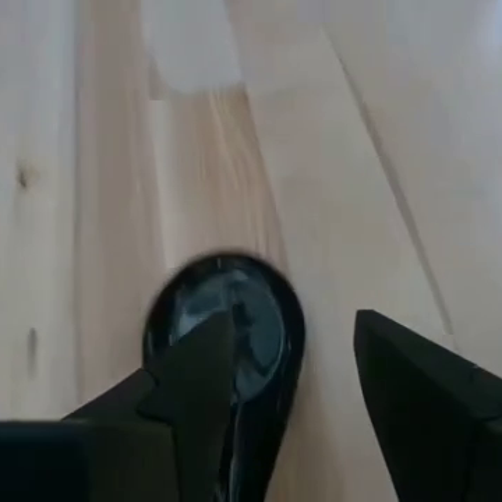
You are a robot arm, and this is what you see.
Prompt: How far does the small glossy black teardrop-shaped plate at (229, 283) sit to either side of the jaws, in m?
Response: 0.019 meters to the left.

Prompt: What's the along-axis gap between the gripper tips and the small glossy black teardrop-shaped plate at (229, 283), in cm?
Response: About 3.7 centimeters.

